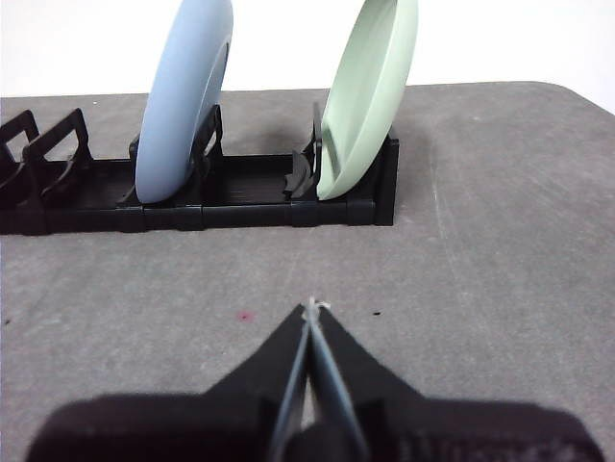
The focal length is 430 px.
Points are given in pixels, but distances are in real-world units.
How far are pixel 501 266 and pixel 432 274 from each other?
0.05m

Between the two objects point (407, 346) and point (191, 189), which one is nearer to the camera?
point (407, 346)

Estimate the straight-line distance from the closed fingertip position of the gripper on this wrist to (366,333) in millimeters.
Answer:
154

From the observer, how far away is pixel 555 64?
27.50 inches

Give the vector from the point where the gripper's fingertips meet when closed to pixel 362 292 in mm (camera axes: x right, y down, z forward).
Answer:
(34, 19, 177)

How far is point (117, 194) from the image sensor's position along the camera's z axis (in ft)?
1.39

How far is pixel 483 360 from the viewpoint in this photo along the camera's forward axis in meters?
0.26

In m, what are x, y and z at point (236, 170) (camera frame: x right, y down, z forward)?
(-0.083, -0.063, 0.461)

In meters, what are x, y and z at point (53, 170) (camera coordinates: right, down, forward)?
(-0.243, -0.055, 0.403)

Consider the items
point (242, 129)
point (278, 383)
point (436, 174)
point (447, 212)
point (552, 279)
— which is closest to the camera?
point (278, 383)

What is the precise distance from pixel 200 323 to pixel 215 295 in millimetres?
28

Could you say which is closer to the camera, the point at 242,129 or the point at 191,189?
the point at 191,189

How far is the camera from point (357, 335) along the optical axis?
277mm

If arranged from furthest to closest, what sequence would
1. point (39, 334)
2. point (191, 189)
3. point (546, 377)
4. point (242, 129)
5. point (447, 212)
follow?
1. point (242, 129)
2. point (447, 212)
3. point (191, 189)
4. point (39, 334)
5. point (546, 377)

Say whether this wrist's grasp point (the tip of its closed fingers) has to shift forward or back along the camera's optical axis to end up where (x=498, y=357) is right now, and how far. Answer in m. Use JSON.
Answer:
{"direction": "forward", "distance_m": 0.127}

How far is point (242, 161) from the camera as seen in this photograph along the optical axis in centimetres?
46.0

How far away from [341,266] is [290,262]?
40mm

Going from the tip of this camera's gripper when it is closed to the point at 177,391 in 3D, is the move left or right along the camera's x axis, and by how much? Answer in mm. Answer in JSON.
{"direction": "left", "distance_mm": 78}

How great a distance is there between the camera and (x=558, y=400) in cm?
23.6

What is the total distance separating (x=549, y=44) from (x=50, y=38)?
777 mm

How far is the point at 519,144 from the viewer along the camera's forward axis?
0.51m

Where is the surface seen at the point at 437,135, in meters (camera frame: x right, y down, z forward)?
(0.154, -0.119, 0.546)

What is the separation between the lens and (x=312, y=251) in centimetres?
35.2

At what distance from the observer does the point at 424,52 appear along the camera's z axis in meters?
0.70

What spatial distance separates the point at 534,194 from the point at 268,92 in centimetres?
44.6

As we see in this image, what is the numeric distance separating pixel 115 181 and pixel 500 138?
443 mm

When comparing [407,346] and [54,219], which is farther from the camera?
[54,219]
